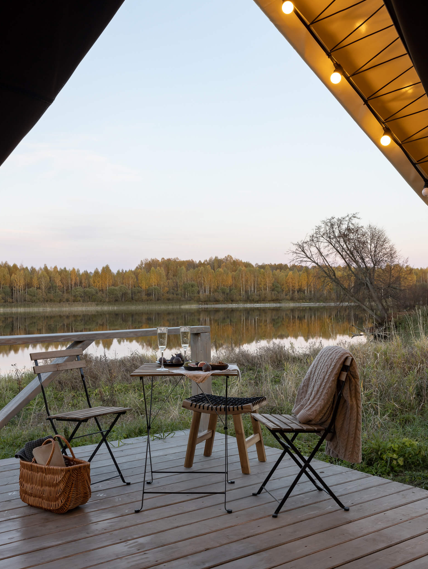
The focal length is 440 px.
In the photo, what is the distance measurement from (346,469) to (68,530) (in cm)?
186

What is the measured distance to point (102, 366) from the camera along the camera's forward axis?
7.51m

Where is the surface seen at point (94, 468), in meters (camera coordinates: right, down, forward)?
(-0.85, 1.31, 3.11)

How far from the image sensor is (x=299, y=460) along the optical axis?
3.29 meters

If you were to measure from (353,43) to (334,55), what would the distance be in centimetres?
14

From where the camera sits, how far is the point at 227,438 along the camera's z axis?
150 inches

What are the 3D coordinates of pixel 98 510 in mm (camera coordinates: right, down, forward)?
(-649, 1268, 2452)

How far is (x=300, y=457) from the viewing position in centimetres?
253

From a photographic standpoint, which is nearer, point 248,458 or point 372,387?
point 248,458

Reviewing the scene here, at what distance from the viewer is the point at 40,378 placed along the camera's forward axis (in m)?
2.96

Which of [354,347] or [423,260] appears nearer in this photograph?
[354,347]

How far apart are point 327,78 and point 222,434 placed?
3.02 meters

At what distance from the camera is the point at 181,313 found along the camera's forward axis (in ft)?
76.0

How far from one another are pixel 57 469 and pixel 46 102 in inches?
86.8

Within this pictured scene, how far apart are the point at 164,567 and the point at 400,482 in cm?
171

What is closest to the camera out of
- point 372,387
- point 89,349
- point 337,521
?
point 337,521

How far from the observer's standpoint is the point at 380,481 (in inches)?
111

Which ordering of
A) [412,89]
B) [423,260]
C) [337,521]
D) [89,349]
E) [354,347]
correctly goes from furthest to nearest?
[423,260] → [89,349] → [354,347] → [412,89] → [337,521]

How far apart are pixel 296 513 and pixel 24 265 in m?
21.8

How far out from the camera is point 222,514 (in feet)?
7.74

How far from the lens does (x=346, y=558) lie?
1.91 m

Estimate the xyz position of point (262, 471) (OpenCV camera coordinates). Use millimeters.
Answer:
(330, 1282, 2988)

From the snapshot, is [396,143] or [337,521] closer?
[337,521]
